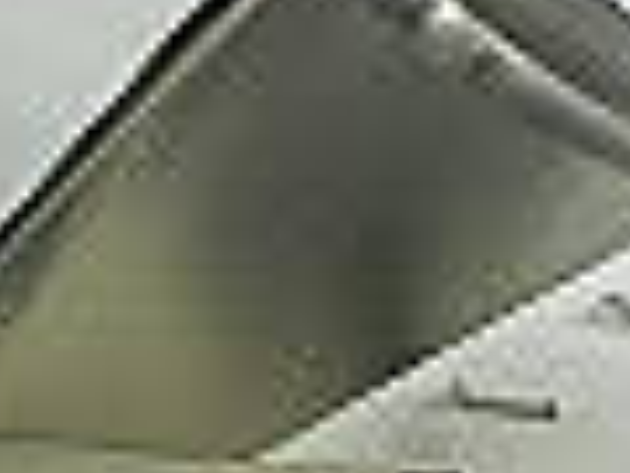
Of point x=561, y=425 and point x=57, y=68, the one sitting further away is point x=561, y=425.
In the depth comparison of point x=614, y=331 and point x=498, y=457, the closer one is point x=614, y=331.
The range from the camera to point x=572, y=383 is 1.42 meters.
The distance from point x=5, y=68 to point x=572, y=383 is 1.06 meters.
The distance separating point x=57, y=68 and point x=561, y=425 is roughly 1.18 meters.
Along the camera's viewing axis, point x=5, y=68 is 0.57 meters out.
